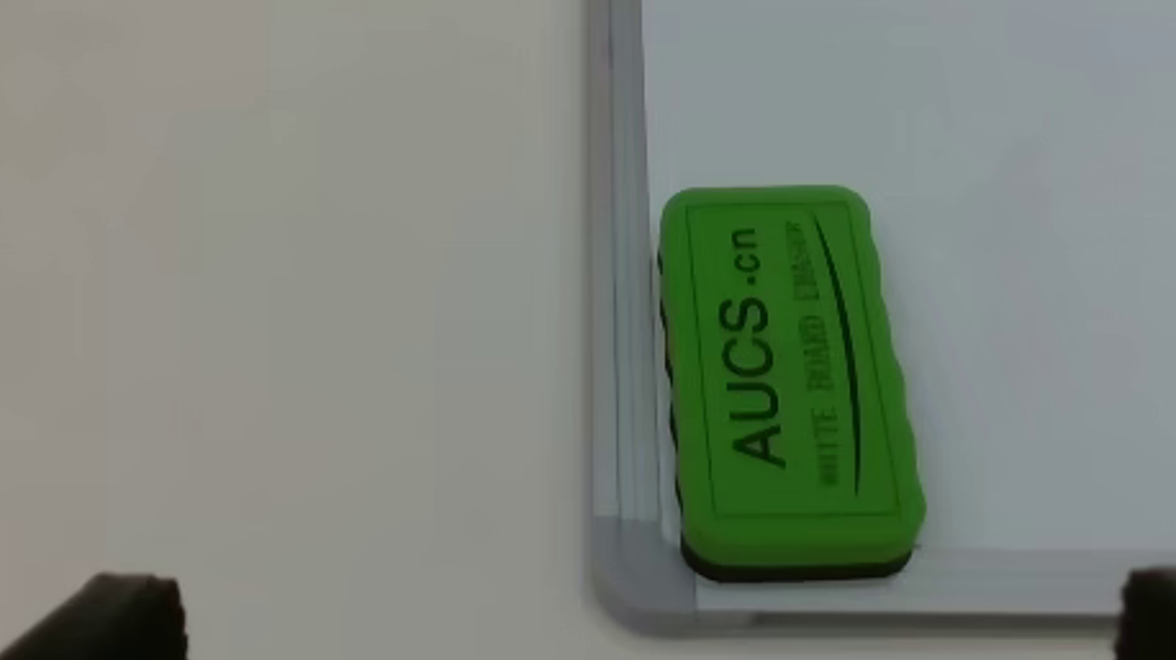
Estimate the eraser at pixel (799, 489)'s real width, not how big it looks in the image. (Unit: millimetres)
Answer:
54
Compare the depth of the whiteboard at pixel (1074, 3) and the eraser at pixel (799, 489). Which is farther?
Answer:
whiteboard
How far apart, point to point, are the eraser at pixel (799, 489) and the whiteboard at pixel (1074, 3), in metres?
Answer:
0.214
